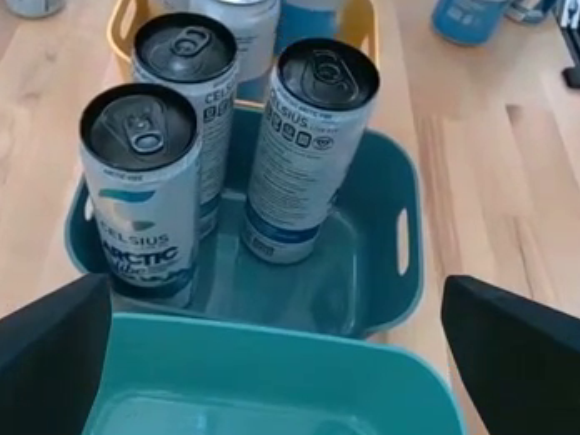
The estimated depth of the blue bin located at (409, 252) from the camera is 33.8 centimeters.
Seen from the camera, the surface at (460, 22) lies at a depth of 55.7 centimeters.
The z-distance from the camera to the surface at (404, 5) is 60.1 centimeters.
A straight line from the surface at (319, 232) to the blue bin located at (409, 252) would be 6.5 centimeters long.
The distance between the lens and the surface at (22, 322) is 7.8 centimeters.
